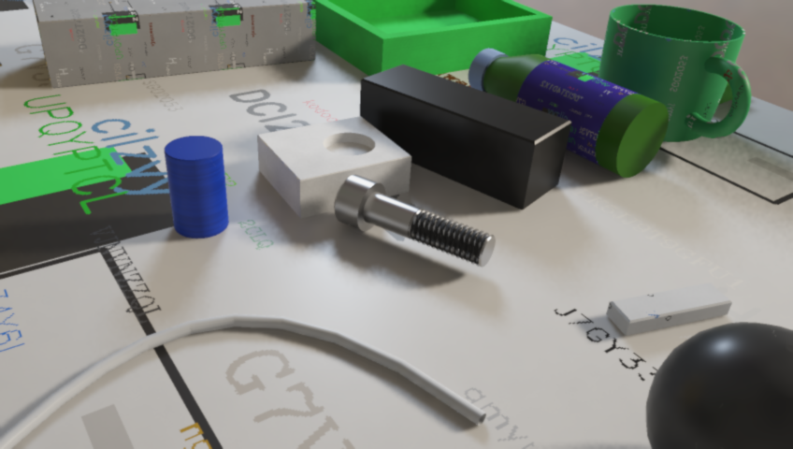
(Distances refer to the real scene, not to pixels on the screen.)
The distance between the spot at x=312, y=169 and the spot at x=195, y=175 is 6 cm.
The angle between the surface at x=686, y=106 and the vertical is 5 degrees.
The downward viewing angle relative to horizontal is 32 degrees.
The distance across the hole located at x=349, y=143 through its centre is 3 cm.
